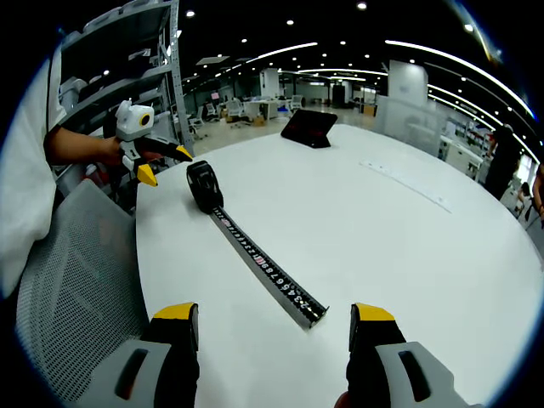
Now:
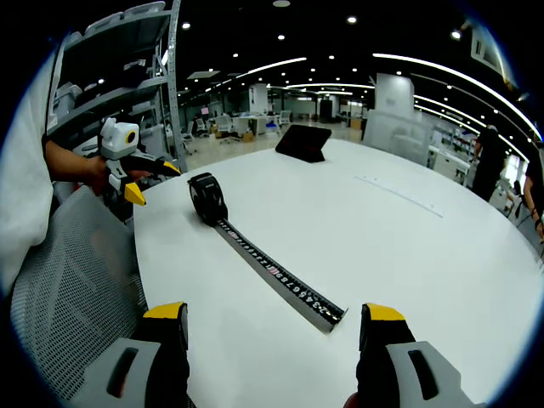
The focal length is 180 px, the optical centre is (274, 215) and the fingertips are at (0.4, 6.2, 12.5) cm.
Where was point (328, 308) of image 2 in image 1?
[310, 303]
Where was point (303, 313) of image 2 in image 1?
[284, 306]
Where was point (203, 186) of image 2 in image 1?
[198, 174]
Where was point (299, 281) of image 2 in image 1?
[284, 273]
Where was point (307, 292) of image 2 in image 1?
[290, 285]
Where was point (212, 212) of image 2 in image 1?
[207, 200]
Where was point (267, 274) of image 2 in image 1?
[253, 264]
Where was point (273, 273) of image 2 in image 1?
[259, 263]
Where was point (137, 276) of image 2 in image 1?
[136, 266]
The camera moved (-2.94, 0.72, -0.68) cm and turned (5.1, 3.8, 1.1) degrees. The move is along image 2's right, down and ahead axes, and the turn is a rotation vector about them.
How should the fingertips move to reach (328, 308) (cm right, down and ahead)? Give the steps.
Same point in image 1: (310, 303)
Lens distortion: too large to triangulate
Estimated depth: about 16.6 cm
Right of the camera: about 5.7 cm
Down from the camera: about 9.8 cm
Offset = (right, down, depth) - fingertips = (5.7, 9.8, 16.6) - (0.4, 6.2, 12.5) = (5.3, 3.6, 4.1) cm
Between the fingers? no
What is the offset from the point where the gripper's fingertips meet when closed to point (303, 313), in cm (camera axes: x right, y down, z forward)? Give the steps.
Same point in image 1: (284, 306)
Lens distortion: significant, but it mostly cancels in the depth
Corrected for the turn = (284, 306) rotated by (-5.1, -3.8, -1.1) degrees = (274, 327)
Shift in x = 274 - 303 = -29 px
Pixels from centre = 274 - 274 = 0 px
Depth = (focal length * move right - pixels from centre * move ahead) / shift = (180 * (-2.94) - 0 * (-0.68)) / (-29) = (-529.2 - 0) / (-29) = -529.2 / (-29) = 18.2 cm
Right of the camera: about 3.2 cm
Down from the camera: about 11.1 cm
Offset = (right, down, depth) - fingertips = (3.2, 11.1, 18.2) - (0.4, 6.2, 12.5) = (2.8, 4.9, 5.7) cm
Between the fingers? no
